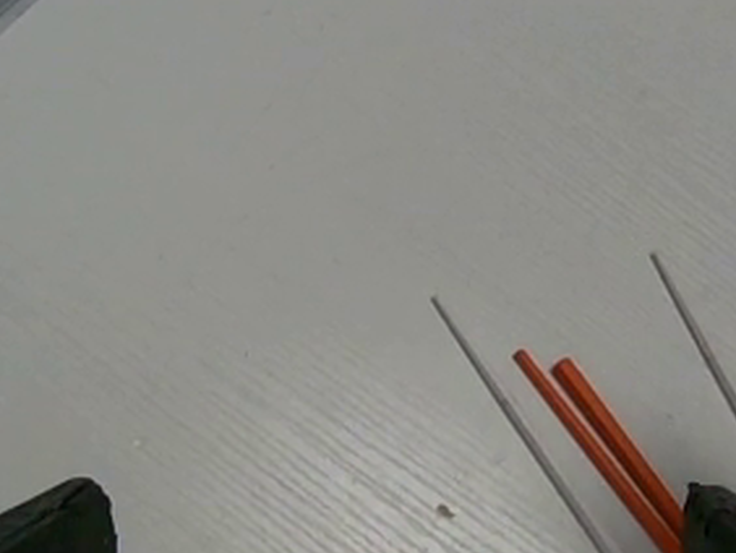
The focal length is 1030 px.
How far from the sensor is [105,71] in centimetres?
42.5

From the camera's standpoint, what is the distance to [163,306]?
0.388 metres

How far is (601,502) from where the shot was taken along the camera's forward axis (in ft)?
1.251

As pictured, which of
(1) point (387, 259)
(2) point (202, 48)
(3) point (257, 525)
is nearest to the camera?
(3) point (257, 525)

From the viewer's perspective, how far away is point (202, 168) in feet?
1.359

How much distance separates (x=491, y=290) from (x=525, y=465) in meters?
0.072

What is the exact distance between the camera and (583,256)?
42.3 centimetres

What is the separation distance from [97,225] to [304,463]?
12.0cm

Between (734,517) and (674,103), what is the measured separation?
1.213ft

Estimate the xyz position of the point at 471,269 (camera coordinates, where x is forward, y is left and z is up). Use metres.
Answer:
(0.413, -0.042, 0.002)

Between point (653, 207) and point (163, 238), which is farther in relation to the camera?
point (653, 207)

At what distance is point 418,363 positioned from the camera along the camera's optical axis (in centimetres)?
39.3

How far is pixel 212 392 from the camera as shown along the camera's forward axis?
377mm

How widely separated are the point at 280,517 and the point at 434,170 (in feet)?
0.514

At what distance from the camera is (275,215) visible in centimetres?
41.0

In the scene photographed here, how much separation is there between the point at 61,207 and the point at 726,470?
27.8cm

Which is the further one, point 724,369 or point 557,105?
point 557,105

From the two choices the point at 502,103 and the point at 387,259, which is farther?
the point at 502,103

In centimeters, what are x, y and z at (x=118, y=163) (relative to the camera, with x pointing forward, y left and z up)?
(41.0, 9.6, 4.3)

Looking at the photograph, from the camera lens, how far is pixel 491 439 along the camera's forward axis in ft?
1.265

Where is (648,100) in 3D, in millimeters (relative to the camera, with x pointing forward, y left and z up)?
(459, -125, 77)

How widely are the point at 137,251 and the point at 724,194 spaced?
0.817ft

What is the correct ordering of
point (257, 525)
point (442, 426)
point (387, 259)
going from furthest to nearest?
1. point (387, 259)
2. point (442, 426)
3. point (257, 525)
